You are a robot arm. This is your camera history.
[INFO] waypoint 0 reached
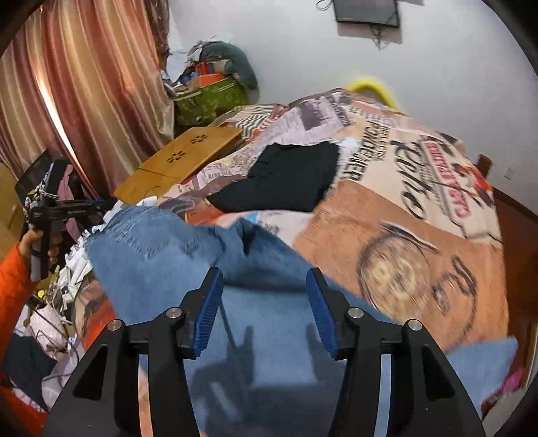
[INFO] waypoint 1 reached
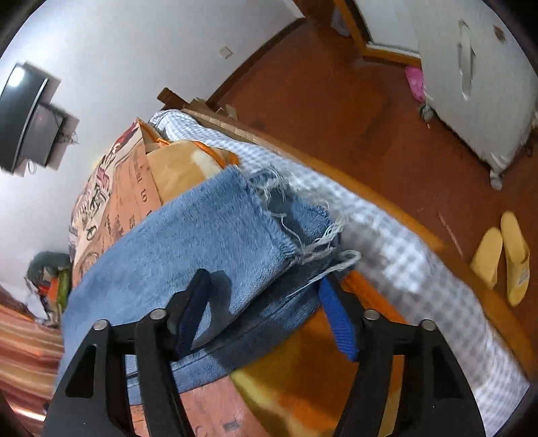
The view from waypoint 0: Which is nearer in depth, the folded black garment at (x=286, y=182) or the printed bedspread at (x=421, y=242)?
printed bedspread
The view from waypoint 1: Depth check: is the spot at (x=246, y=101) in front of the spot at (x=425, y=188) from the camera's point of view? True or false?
False.
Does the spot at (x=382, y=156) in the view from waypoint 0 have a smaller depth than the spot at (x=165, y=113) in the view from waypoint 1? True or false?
True.
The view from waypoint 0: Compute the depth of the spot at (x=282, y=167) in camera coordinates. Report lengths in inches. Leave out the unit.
18.2
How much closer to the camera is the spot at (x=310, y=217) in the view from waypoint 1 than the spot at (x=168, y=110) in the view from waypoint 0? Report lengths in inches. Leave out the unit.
50.8
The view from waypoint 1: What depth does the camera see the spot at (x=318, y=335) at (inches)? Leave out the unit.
4.0
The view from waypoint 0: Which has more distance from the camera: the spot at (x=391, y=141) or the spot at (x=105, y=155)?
spot at (x=105, y=155)
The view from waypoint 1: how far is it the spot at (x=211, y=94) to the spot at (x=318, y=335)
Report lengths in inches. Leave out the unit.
68.4
